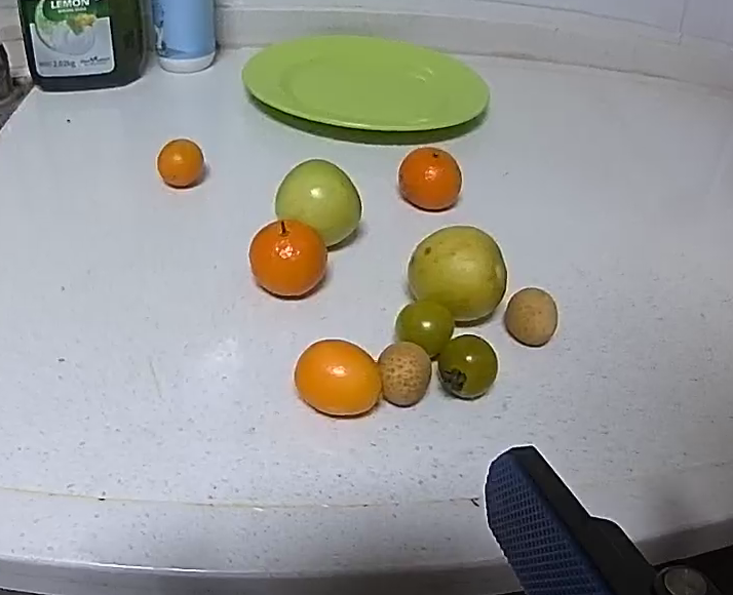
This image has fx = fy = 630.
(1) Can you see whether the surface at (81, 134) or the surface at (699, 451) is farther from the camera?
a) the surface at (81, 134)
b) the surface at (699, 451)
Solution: a) the surface at (81, 134)
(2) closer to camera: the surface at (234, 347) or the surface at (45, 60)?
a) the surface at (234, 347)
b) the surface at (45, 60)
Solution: a) the surface at (234, 347)
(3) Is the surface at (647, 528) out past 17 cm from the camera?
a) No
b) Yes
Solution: b) Yes
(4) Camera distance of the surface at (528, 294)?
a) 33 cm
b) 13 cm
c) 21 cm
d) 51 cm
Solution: a) 33 cm
